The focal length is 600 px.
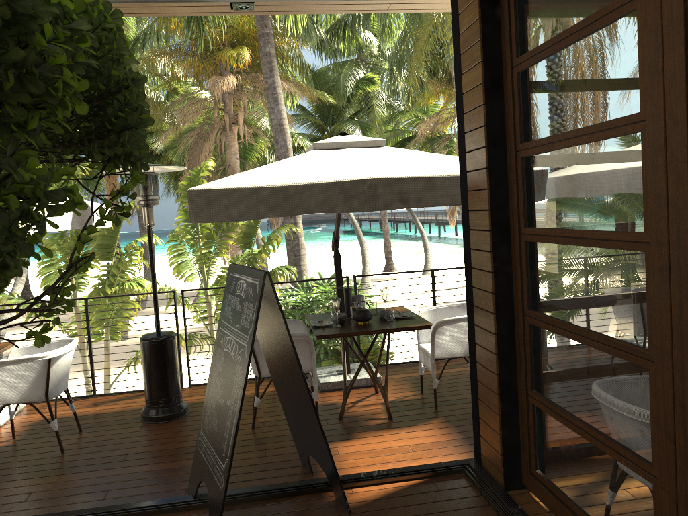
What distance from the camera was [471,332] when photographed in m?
3.74

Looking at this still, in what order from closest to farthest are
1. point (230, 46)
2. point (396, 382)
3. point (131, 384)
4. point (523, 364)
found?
point (523, 364), point (396, 382), point (131, 384), point (230, 46)

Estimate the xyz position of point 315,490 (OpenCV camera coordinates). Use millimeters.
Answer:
(-171, 1460, 3572)

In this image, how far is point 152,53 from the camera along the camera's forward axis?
1817 centimetres

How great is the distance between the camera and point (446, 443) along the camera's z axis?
4196mm

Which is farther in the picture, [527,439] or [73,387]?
[73,387]

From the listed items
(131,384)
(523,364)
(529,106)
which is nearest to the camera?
(529,106)

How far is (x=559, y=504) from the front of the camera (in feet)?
9.93

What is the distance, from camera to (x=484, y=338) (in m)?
3.55

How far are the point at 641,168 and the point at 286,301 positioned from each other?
9240mm

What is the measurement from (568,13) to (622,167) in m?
0.79

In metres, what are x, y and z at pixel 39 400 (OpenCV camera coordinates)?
(-2.26, 1.15, 4.44)

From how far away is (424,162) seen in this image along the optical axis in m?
4.27

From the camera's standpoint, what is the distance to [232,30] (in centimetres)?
1839

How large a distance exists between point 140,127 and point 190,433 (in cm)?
409

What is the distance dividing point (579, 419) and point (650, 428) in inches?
20.9

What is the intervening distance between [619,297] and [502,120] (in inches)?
51.0

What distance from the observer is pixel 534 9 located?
9.70ft

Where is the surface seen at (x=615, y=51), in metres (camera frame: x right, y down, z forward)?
(1.07, -0.77, 2.35)

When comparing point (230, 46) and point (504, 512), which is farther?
point (230, 46)

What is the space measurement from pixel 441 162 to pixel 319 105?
29395 mm

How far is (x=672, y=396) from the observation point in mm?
2126

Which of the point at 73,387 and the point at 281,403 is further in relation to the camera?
the point at 73,387
